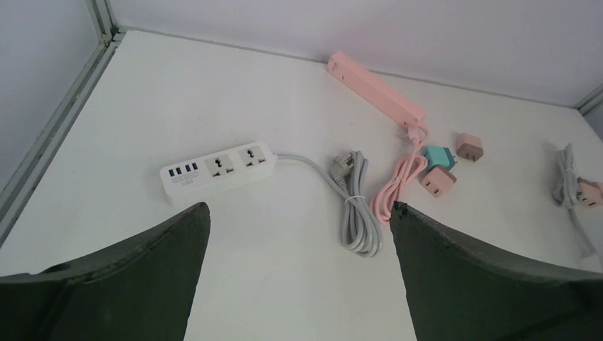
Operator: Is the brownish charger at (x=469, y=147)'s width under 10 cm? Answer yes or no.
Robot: Yes
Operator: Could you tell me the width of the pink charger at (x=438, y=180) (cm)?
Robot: 4.2
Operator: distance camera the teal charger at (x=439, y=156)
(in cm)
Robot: 54.1
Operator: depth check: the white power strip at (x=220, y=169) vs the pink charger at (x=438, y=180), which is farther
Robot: pink charger
